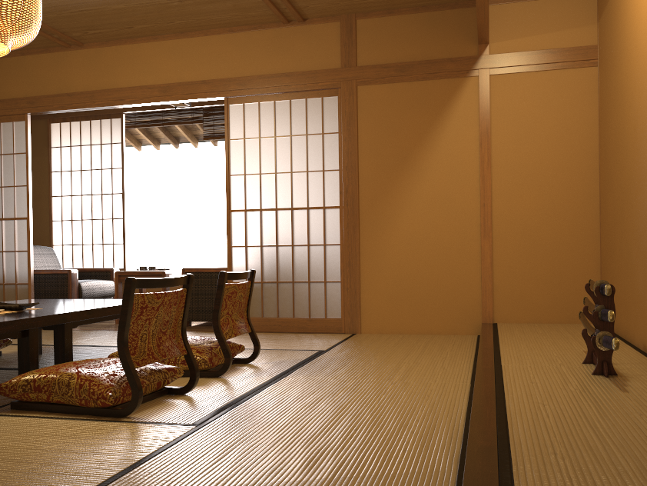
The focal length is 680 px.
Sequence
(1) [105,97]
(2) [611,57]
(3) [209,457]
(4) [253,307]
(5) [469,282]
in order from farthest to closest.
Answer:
(4) [253,307] → (1) [105,97] → (5) [469,282] → (2) [611,57] → (3) [209,457]

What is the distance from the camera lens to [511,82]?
5099 millimetres

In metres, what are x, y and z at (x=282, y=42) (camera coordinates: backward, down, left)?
(-5.52, -1.61, 0.33)

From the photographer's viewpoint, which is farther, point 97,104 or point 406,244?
point 97,104

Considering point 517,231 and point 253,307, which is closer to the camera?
point 517,231

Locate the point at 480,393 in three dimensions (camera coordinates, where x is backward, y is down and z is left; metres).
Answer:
(-2.54, 0.56, -0.59)

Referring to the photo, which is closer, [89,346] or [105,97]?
[89,346]

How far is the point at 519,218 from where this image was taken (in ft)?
16.6

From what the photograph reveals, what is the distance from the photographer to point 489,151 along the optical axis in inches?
202

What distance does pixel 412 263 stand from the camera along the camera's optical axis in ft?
17.2

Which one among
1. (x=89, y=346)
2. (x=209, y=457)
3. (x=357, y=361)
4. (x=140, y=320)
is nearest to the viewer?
(x=209, y=457)

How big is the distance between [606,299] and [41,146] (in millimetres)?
6941

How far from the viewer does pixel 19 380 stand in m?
2.74

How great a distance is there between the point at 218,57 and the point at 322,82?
3.03ft

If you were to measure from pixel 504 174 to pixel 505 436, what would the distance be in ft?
11.3

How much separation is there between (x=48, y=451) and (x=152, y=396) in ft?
2.55

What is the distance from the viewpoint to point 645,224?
352cm

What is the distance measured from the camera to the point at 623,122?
406cm

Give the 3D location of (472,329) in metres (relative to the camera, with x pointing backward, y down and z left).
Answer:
(-5.14, 0.65, -1.12)

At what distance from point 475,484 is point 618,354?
2.25 metres

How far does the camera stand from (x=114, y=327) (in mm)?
6054

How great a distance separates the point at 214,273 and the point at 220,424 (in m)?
3.59

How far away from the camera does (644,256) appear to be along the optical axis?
355 cm
